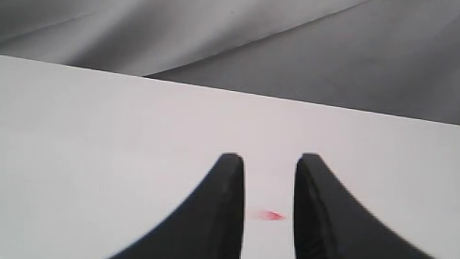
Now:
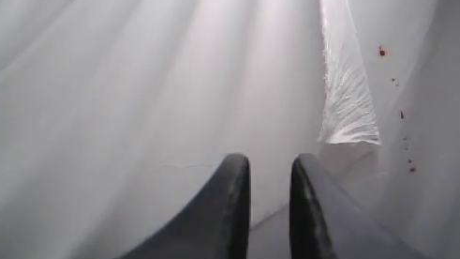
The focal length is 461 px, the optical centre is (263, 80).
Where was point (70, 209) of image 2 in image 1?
out of view
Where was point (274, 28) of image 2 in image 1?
out of view
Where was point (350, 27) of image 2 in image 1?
out of view
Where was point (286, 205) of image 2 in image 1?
[348, 7]
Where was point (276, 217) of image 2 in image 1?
[335, 17]
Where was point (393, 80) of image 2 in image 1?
out of view
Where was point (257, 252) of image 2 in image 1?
[306, 48]
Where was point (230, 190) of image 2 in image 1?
on the gripper
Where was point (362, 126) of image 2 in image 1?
out of view
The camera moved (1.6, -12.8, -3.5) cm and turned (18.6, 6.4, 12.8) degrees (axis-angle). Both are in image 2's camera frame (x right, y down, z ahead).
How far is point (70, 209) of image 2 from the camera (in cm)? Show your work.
Match in image 1: out of view, so can't triangulate
Depth by eye ≈ 101.6 cm
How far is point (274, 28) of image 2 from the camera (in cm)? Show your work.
Match in image 1: out of view, so can't triangulate
Depth by eye ≈ 93.9 cm
